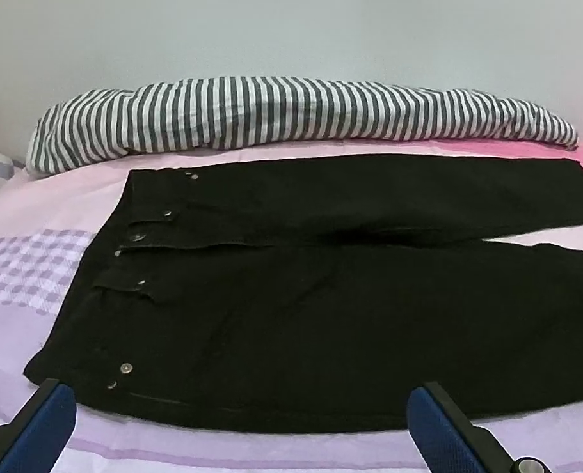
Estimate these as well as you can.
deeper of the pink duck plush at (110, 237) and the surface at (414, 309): not in view
